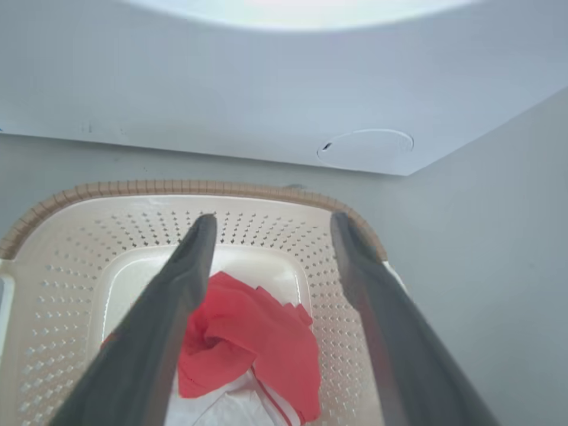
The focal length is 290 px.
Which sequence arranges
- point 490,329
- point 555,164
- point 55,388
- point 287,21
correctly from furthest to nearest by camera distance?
point 555,164, point 490,329, point 55,388, point 287,21

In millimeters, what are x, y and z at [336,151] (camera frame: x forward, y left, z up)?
(364, -65, 77)

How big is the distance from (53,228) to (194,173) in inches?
7.45

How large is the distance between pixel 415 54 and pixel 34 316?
35.7 centimetres

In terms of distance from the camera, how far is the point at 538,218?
1.740ft

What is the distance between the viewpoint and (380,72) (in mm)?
228

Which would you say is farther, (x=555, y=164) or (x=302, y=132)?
(x=555, y=164)

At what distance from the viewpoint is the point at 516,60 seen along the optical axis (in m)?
0.21

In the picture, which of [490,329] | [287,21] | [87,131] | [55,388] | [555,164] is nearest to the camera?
[287,21]

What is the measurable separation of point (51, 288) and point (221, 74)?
233mm

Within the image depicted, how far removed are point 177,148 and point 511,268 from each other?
0.55 m

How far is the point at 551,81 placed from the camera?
0.767 ft

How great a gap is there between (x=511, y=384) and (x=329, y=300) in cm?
33.7

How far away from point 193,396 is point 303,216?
17.8 centimetres

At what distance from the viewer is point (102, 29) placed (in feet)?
0.62

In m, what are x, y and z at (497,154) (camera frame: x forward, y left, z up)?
(0.550, -0.407, 0.111)

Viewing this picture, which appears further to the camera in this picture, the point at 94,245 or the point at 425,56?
the point at 94,245

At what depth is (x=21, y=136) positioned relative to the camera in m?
0.35

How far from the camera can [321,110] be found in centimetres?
28.1

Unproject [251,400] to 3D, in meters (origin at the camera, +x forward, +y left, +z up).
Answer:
(0.257, 0.029, -0.165)

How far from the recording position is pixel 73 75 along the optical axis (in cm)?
23.3

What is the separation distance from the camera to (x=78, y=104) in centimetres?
27.2

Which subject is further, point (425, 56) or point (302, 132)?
point (302, 132)
